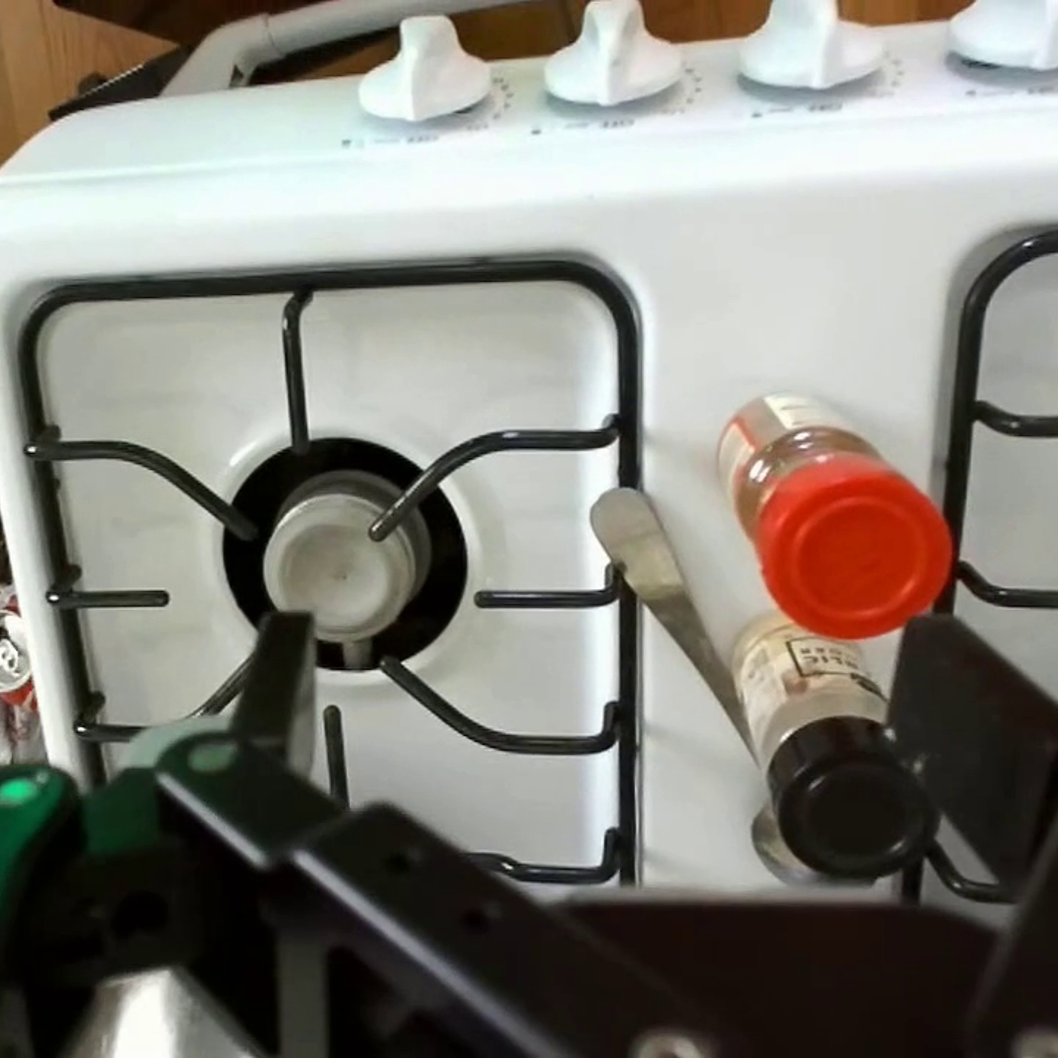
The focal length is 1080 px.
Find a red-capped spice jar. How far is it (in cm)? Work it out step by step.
Position in the image: (848, 534)
Edges: (765, 583), (881, 457)
Span in pixels = sqrt((881 - 765)**2 + (583 - 457)**2) = 171 px
True span ~ 4.2 cm
Distance from the camera = focal length * true span / span in pixels = 1080 * 4.2 / 171 = 26.5 cm
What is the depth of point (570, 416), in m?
0.394
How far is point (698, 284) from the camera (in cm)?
35.9
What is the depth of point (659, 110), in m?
0.383
